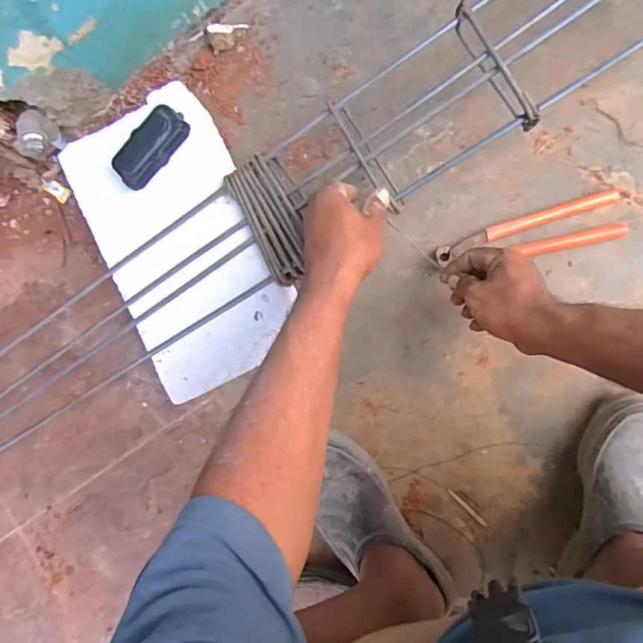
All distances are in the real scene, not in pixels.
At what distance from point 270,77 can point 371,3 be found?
0.534 ft

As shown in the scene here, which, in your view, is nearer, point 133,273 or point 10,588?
point 133,273

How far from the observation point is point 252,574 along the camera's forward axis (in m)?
0.304

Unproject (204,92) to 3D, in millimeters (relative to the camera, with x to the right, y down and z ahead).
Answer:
(-166, -325, 679)

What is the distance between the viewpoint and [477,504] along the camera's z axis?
62.2cm

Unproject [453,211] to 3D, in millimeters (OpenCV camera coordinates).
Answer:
(171, -142, 618)

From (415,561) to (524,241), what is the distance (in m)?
0.412

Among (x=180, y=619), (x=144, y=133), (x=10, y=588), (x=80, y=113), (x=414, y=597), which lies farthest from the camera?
(x=10, y=588)

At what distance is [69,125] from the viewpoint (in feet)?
2.212

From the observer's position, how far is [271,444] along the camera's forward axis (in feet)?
1.147

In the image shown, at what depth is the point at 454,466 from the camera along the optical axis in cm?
62.5

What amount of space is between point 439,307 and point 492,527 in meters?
0.293

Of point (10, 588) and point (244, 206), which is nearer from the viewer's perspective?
point (244, 206)

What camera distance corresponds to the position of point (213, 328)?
0.602 metres

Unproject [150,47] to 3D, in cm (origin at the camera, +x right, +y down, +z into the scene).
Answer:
(-23.4, -37.5, 65.4)

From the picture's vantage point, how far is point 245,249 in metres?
0.587

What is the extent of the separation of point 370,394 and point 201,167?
37.9cm

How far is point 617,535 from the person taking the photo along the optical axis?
0.519 meters

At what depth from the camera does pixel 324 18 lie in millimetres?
646

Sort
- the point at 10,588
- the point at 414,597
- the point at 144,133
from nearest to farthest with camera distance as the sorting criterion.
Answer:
1. the point at 414,597
2. the point at 144,133
3. the point at 10,588

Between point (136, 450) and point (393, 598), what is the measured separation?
40.8 centimetres

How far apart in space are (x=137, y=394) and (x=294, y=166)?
0.405m
